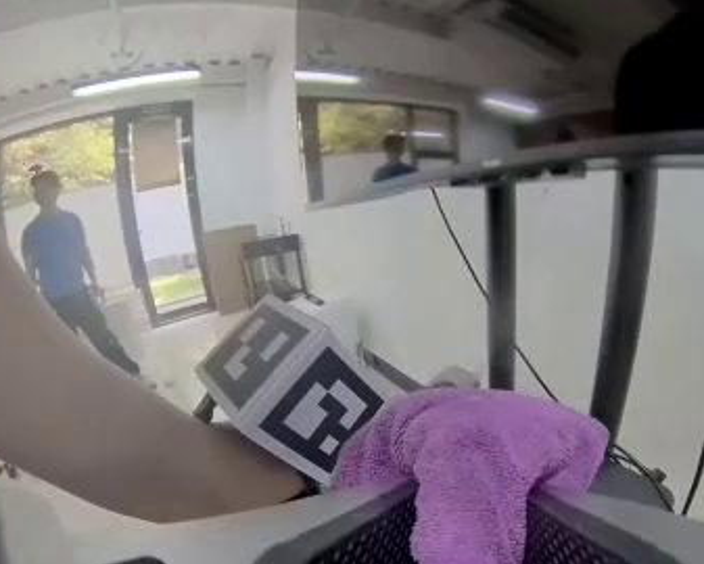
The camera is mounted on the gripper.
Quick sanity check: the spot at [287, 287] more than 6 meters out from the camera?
No

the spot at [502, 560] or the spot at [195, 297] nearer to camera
spot at [502, 560]

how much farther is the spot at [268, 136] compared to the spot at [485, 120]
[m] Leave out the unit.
3.24

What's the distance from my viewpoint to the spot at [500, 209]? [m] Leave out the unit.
0.42

